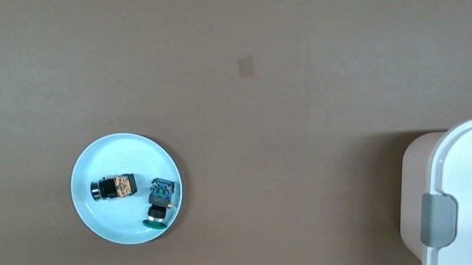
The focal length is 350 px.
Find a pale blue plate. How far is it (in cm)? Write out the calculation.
Position in the image: (117, 154)
Endpoints: (88, 227), (164, 151)
Size in the image = √((164 - 88)² + (227 - 151)²) = 107 px
Physical size ≈ 18.4 cm
Distance from the camera = focal length × physical size / size in the image = 350 × 18.4 / 107 = 60.2 cm
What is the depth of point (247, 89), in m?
0.554
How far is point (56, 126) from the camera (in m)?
0.583
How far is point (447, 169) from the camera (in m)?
0.405
